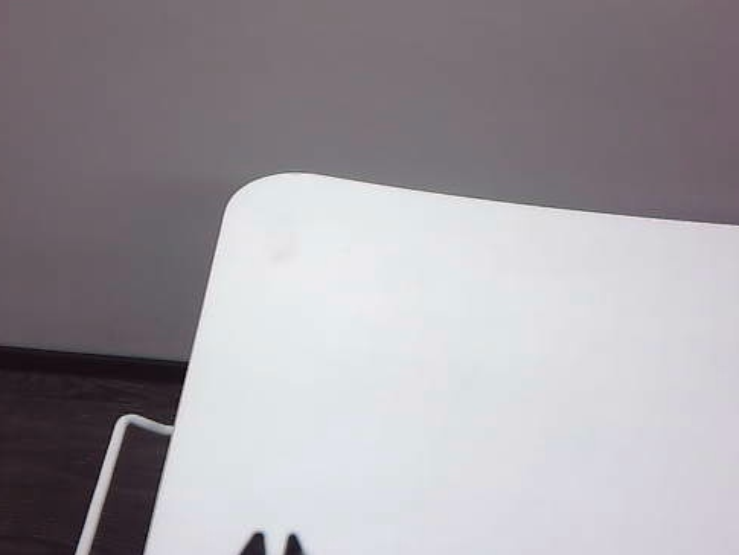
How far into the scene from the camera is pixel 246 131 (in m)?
0.806

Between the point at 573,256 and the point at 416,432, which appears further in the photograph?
the point at 573,256

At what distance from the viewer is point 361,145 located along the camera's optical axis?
0.815m

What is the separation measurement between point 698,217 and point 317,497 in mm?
740

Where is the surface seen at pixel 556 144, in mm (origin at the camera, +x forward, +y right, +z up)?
(807, 214, 153)

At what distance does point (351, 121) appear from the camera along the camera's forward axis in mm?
792

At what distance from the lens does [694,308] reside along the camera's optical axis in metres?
0.407

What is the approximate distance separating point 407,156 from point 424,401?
52.8cm

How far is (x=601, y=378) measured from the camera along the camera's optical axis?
360mm

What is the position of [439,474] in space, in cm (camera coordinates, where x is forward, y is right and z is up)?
(30.8, 3.1, -8.8)

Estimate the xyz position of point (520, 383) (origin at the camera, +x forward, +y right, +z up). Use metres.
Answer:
(0.353, 0.076, -0.054)

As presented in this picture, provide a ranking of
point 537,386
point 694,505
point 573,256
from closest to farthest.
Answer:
point 694,505 < point 537,386 < point 573,256

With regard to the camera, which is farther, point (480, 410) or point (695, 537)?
point (480, 410)

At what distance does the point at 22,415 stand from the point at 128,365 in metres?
0.183

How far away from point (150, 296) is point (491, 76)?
57.6cm

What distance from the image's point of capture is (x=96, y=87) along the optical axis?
2.536 ft

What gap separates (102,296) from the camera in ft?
3.321

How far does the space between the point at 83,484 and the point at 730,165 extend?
3.195ft

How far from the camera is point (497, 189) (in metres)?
0.853

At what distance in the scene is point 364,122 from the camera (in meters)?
0.793

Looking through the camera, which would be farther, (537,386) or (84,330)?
(84,330)

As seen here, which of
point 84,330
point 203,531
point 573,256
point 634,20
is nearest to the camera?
point 203,531

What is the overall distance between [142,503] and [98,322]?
0.927ft
